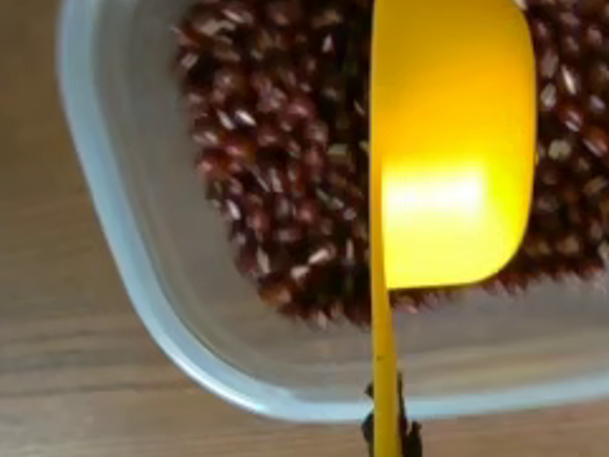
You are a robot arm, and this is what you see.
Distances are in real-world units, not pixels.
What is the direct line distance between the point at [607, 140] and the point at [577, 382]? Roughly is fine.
57 mm
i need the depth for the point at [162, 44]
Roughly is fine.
190 mm
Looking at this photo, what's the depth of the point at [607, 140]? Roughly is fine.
179 mm
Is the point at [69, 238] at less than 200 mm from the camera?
No
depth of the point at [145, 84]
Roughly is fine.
188 mm
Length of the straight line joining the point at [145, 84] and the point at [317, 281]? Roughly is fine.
60 mm
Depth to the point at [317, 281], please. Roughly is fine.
200 mm
